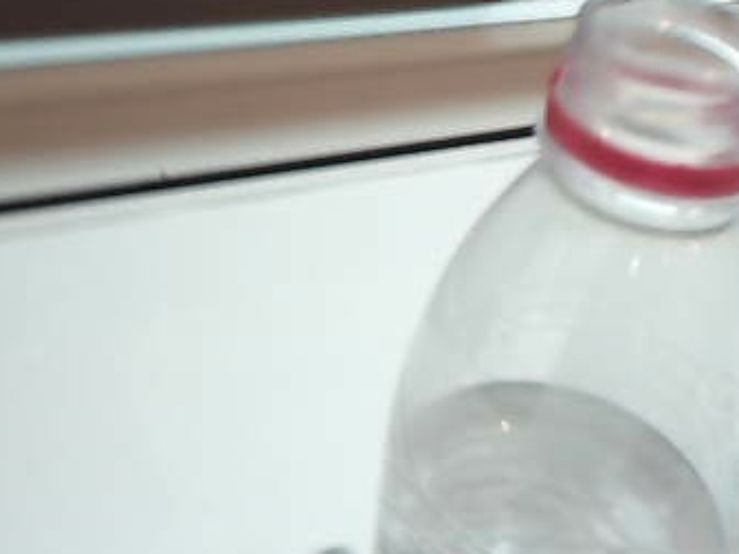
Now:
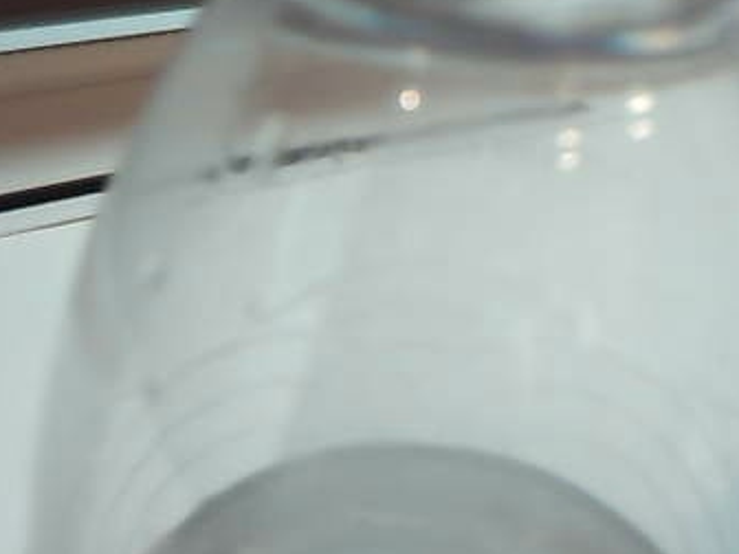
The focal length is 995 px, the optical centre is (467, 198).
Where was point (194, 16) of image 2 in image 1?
[312, 30]
